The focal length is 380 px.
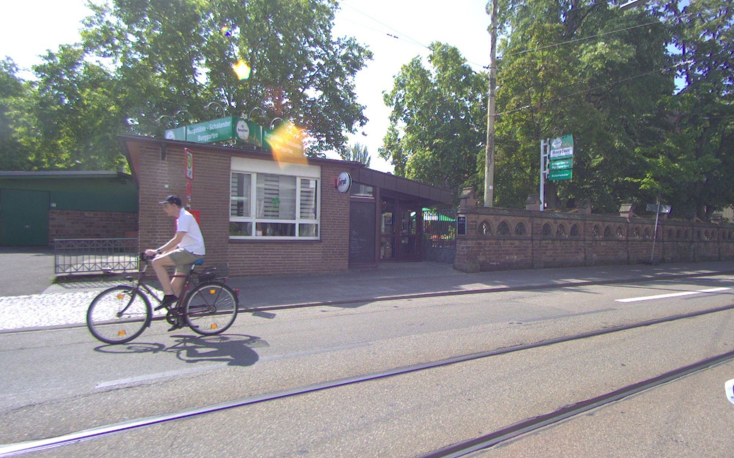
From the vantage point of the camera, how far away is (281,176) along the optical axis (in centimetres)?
1174

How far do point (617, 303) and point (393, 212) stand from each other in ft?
27.4

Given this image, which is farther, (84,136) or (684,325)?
(84,136)

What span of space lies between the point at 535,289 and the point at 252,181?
27.4ft

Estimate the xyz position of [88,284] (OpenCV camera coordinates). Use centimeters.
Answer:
(-627, 121, 872)

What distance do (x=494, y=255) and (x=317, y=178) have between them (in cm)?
707

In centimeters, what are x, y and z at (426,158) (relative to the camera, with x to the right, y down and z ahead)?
(620, -712, 4012)

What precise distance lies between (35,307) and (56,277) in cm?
273

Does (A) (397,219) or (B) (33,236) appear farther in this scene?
(B) (33,236)

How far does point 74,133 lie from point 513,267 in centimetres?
2431

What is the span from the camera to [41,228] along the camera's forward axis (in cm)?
1965

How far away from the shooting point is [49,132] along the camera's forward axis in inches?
802

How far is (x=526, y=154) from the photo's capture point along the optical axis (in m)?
19.4

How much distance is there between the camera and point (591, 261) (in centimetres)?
1707

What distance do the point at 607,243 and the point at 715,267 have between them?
5305 millimetres

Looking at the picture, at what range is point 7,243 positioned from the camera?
18.7 m

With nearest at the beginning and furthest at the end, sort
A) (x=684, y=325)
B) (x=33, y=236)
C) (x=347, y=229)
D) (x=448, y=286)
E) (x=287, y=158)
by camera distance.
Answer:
(x=684, y=325) < (x=448, y=286) < (x=287, y=158) < (x=347, y=229) < (x=33, y=236)

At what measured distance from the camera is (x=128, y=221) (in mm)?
21275

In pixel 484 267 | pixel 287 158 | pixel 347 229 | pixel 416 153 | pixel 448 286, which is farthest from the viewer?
pixel 416 153

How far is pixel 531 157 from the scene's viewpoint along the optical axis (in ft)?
59.1

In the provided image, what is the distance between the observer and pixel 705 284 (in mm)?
11984

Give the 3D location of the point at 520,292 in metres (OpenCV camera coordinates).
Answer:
(3.95, 1.55, 9.78)

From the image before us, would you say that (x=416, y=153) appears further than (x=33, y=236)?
Yes
